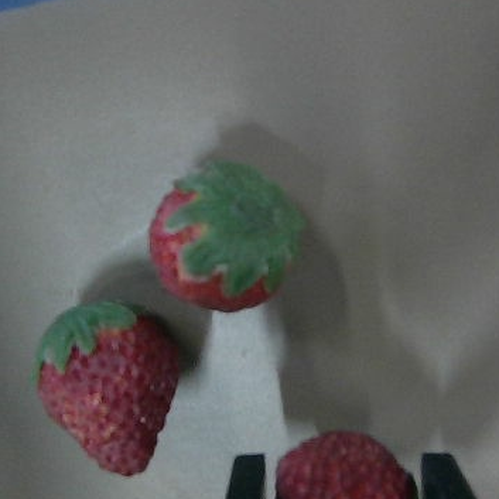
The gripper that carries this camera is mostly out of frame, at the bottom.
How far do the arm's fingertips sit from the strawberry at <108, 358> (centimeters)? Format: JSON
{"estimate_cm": 6.6}
